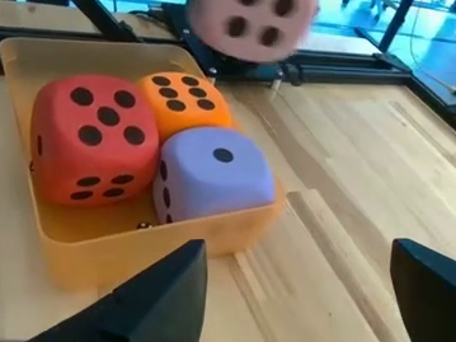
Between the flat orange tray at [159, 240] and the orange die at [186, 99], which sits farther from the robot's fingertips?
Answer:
the orange die
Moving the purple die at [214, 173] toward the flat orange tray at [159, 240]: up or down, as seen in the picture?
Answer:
down
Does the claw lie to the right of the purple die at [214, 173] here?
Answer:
yep
